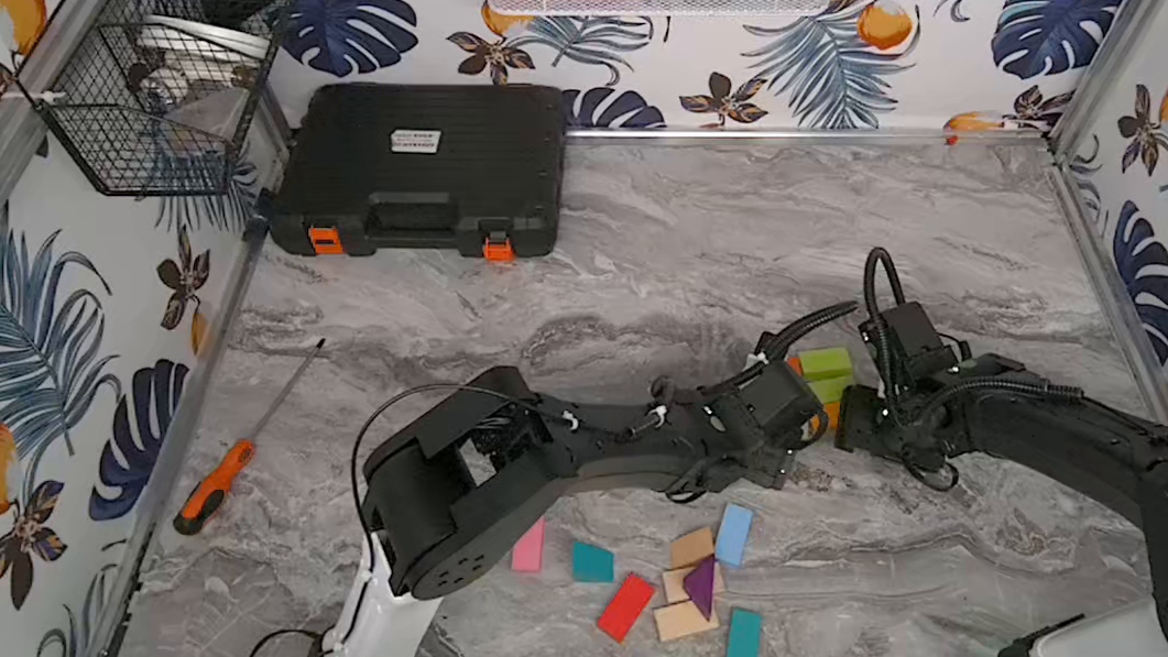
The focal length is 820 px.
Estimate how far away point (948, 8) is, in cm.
110.6
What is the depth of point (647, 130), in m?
1.279
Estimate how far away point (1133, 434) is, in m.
0.531
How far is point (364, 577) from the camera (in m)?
0.547
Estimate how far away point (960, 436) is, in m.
0.661
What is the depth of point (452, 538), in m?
0.493
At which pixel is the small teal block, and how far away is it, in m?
(592, 562), 0.857 m
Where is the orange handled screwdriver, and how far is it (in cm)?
(199, 506), 86.5 cm
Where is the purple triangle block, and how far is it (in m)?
(699, 580), 0.809 m
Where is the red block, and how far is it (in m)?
(623, 609), 0.823 m
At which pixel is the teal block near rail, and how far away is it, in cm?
(740, 656), 79.5 cm
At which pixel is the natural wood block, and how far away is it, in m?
(679, 620), 0.811 m
